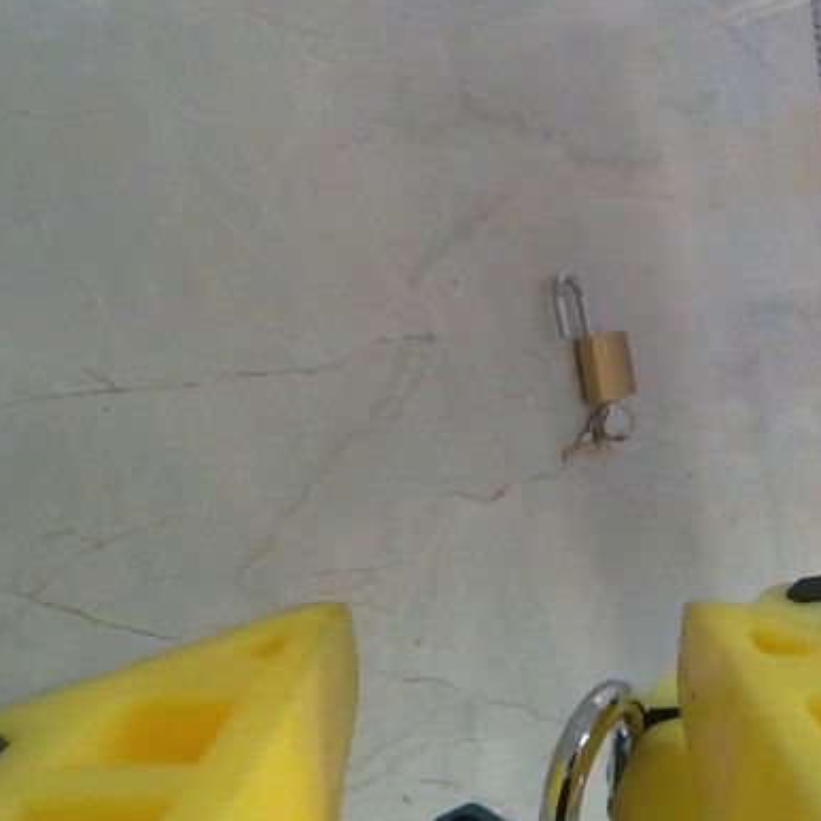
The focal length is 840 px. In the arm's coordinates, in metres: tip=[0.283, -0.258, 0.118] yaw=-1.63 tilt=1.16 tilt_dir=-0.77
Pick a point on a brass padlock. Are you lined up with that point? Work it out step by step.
Brass padlock: pixel (603, 353)
Spot straight below the gripper: (47, 632)
Error right in the image ≈ 0.179 m
Error up in the image ≈ 0.091 m
Image right, in the arm's axes = (cos(yaw), sin(yaw)) = (cos(-1.63), sin(-1.63)) = (-0.059, -0.998)
Image up, in the arm's axes = (-sin(yaw), cos(yaw)) = (0.998, -0.059)
Move = error right × image right + error up × image up = 0.179 × (-0.059, -0.998) + 0.091 × (0.998, -0.059) = (0.080, -0.184) m
New position = tip + move = (0.283, -0.258) + (0.080, -0.184) = (0.363, -0.442) m
Length of the move = √(0.080² + (-0.184)²) = 0.201 m
Lined up (within 0.02 m)? 0.201 ≥ 0.02, so no
